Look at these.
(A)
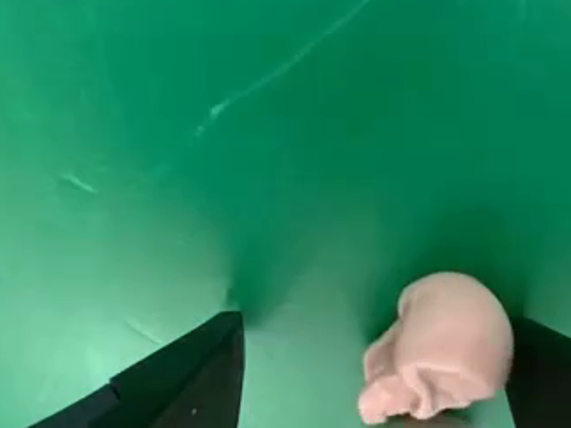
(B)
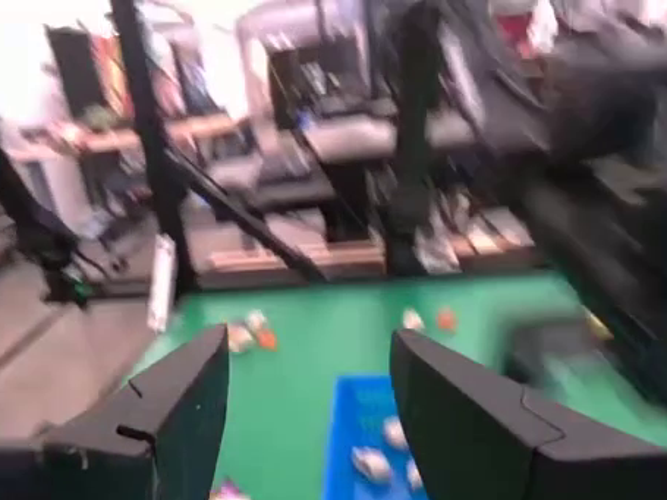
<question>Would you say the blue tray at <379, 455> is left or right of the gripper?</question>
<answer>Right.</answer>
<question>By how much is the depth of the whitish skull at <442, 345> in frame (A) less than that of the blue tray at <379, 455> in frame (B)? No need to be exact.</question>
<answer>0.30 meters.</answer>
